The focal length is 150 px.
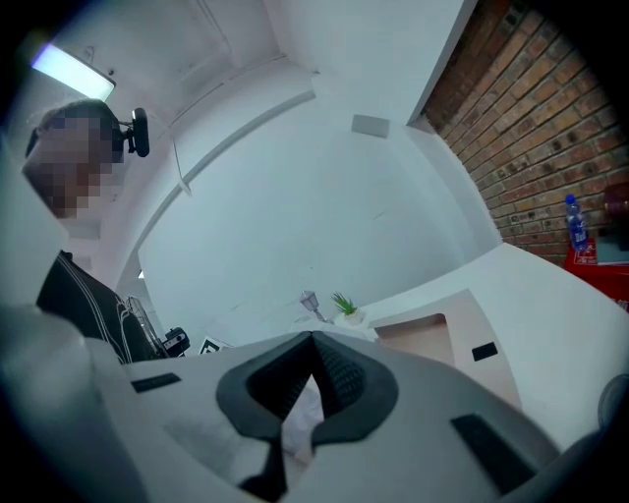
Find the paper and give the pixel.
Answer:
(301, 421)

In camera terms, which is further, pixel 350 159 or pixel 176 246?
pixel 176 246

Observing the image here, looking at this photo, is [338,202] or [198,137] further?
[198,137]

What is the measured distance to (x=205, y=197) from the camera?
87.8cm

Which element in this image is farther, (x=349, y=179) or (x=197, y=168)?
(x=197, y=168)

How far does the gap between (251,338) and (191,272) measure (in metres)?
0.63

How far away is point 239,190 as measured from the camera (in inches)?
33.40

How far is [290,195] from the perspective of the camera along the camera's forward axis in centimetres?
81.0

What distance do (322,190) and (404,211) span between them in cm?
47.1

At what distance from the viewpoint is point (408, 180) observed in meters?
0.74

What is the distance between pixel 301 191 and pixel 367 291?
66.0 centimetres

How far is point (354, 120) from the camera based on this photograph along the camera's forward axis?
0.68m

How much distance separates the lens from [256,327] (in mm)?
817

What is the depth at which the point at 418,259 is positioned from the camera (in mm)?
721

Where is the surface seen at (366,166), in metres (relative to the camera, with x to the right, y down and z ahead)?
(0.295, -0.501, 0.768)

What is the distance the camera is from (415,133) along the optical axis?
0.59 metres

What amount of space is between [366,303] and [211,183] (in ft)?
4.17

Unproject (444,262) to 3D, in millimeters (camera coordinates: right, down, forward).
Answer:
(747, 59, 699)
